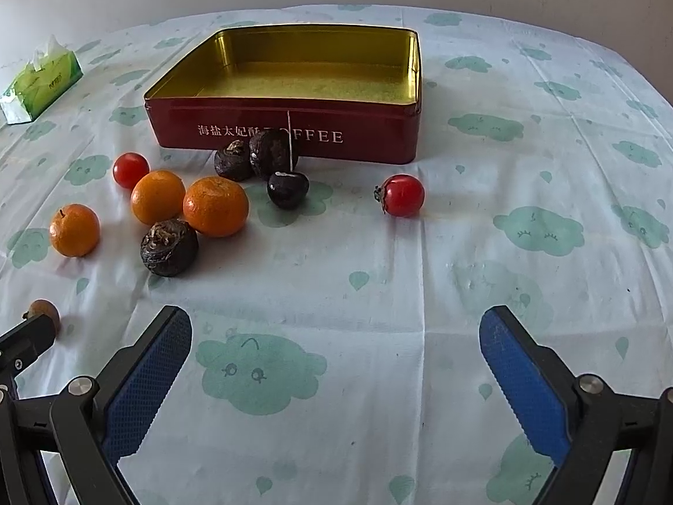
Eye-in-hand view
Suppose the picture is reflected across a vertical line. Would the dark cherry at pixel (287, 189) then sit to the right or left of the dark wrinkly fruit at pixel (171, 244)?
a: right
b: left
b
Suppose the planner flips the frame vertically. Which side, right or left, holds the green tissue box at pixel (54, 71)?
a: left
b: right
a
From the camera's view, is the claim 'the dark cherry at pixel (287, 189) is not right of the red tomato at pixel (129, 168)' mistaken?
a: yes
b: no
a
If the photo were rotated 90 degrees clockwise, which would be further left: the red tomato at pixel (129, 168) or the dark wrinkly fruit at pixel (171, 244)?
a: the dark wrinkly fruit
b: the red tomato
a
